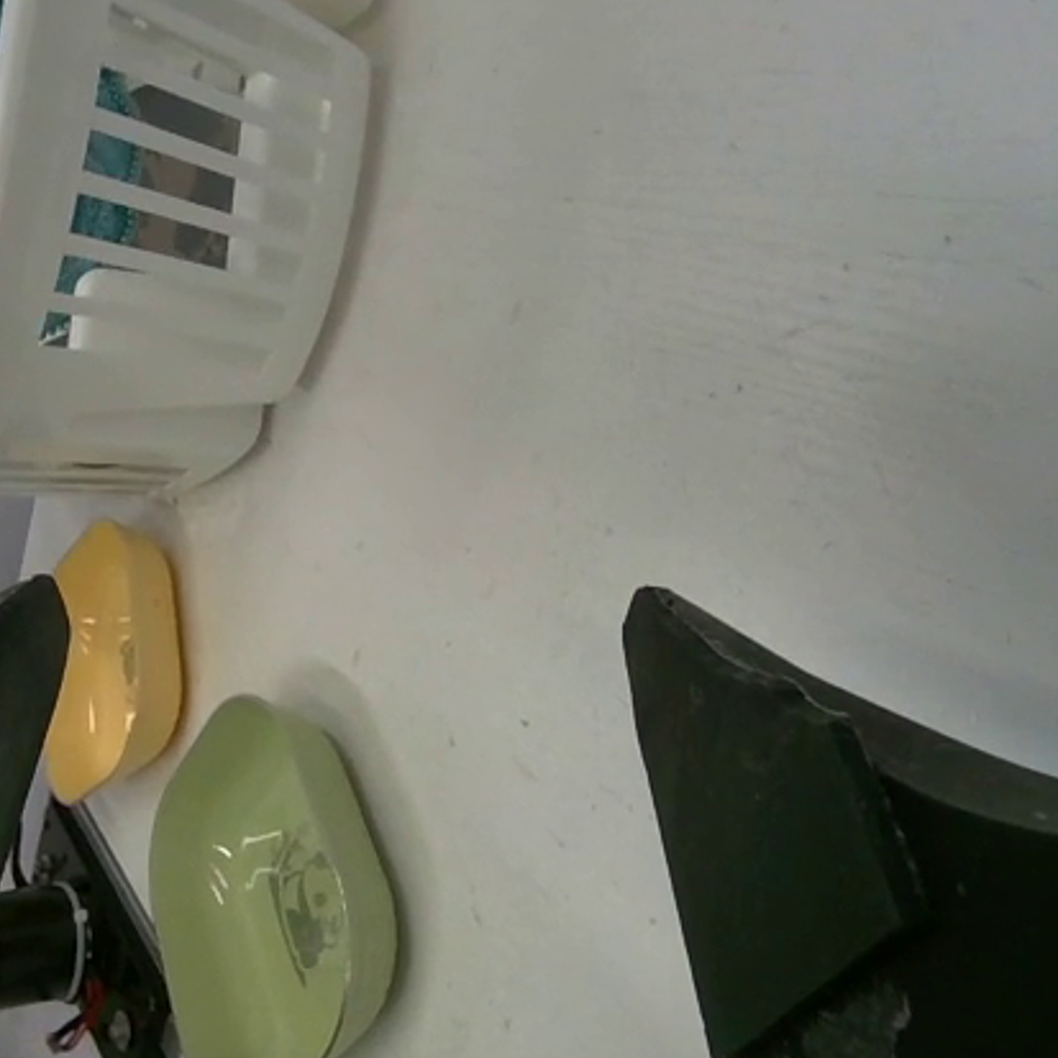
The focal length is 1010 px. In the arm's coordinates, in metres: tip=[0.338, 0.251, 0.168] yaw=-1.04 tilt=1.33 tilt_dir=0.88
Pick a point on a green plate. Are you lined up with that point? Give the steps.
Green plate: pixel (272, 910)
Going straight down, the gripper lands at: (872, 667)
Error right in the image ≈ -0.275 m
Error up in the image ≈ -0.084 m
Image right, in the arm's axes = (cos(yaw), sin(yaw)) = (cos(-1.04), sin(-1.04)) = (0.506, -0.862)
Image up, in the arm's axes = (-sin(yaw), cos(yaw)) = (0.862, 0.506)
Move = error right × image right + error up × image up = -0.275 × (0.506, -0.862) + (-0.084) × (0.862, 0.506) = (-0.212, 0.195) m
New position = tip + move = (0.338, 0.251) + (-0.212, 0.195) = (0.126, 0.446) m
Length of the move = √((-0.212)² + 0.195²) = 0.288 m
Lined up (within 0.02 m)? 0.288 ≥ 0.02, so no
